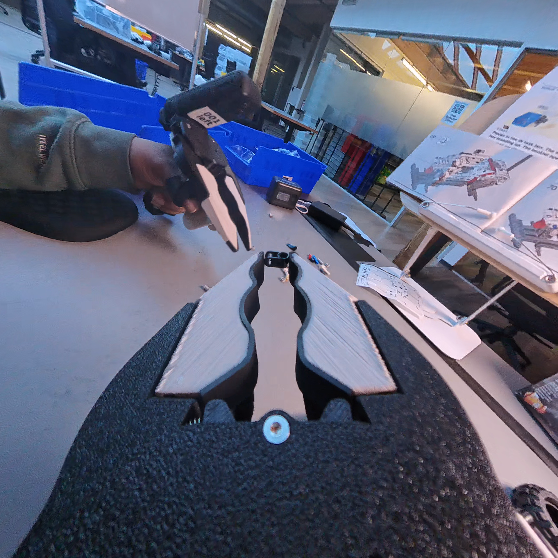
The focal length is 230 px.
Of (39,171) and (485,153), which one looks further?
(485,153)

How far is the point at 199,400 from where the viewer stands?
0.062m

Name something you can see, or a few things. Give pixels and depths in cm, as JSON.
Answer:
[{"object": "stand", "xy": [465, 229], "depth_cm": 35.6}, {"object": "black charger", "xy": [283, 193], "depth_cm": 57.9}, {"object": "paper sheet", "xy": [392, 286], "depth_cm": 45.8}, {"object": "grey table", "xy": [90, 301], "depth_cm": 21.7}]

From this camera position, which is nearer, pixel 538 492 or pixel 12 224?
pixel 538 492

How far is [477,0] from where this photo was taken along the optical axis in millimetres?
2953

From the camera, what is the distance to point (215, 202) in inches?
10.18

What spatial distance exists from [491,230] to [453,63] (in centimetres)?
495.3

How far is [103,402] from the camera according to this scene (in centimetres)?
6.1

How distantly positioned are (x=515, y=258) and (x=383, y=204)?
15.821 ft

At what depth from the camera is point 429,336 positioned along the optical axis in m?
0.389

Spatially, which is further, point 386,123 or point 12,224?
point 386,123

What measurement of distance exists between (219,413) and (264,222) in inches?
18.37

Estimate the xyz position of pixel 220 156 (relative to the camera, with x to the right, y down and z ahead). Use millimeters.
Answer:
(-76, -160, 304)

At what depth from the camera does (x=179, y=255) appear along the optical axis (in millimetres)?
313

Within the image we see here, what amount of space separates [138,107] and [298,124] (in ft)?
10.170

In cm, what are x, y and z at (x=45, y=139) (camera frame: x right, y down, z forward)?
(-24.9, -14.9, 25.0)

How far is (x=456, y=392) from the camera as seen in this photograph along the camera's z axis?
317 millimetres

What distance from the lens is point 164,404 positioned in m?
0.060
